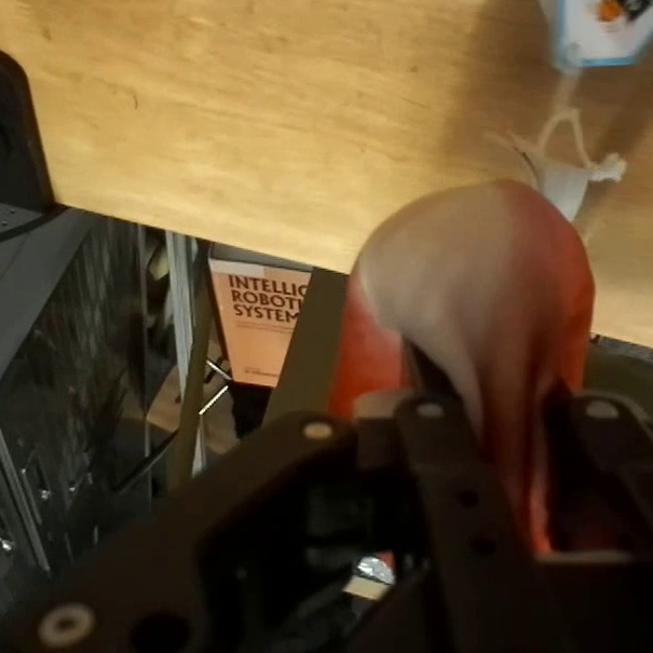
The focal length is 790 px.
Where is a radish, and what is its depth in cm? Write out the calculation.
Location: (480, 274)
Endpoints: (342, 331), (581, 376)
Span in the image = sqrt((581 - 342)**2 + (376 - 331)**2) = 243 px
True span ~ 5.2 cm
Depth = focal length * true span / span in the image = 790 * 5.2 / 243 = 16.9 cm
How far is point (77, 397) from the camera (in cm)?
140.4
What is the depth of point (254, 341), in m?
1.005
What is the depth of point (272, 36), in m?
0.275
